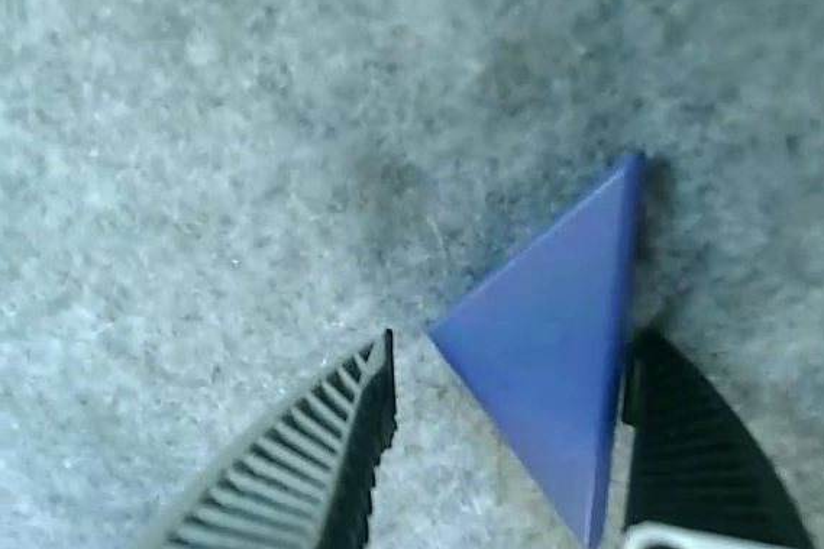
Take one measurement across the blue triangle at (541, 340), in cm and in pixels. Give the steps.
Real span ~ 3.1 cm
Opposite edges: (430, 327), (623, 351)
Span in the image = sqrt((623 - 430)**2 + (351 - 327)**2) = 194 px
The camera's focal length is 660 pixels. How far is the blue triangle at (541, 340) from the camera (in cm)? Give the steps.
Depth = focal length * real span / span in the image = 660 * 3.1 / 194 = 10.5 cm
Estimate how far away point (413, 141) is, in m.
0.10
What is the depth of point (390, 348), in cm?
11.5
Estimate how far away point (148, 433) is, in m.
0.14
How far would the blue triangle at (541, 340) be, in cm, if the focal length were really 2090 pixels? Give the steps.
Depth = focal length * real span / span in the image = 2090 * 3.1 / 194 = 33.4 cm
